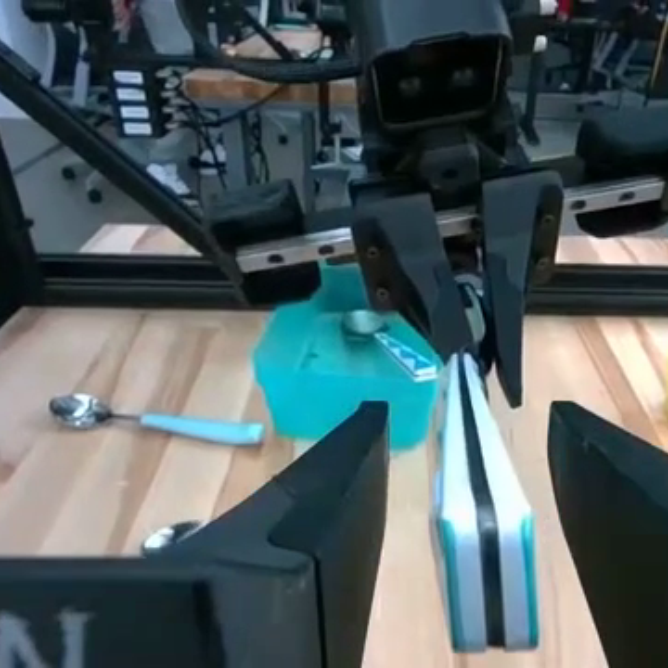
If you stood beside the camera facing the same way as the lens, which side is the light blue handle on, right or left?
Left.
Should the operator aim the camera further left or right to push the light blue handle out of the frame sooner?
Right.
